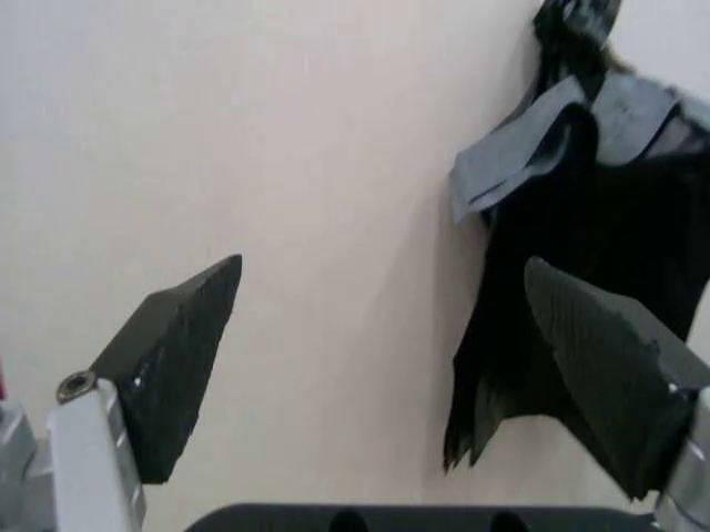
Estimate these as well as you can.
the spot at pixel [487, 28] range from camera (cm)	38
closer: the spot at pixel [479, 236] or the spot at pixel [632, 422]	spot at pixel [632, 422]
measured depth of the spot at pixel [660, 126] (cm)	32
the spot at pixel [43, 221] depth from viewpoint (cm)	34
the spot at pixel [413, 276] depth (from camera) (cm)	43
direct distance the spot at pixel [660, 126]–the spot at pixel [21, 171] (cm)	59
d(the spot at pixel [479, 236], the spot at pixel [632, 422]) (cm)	38
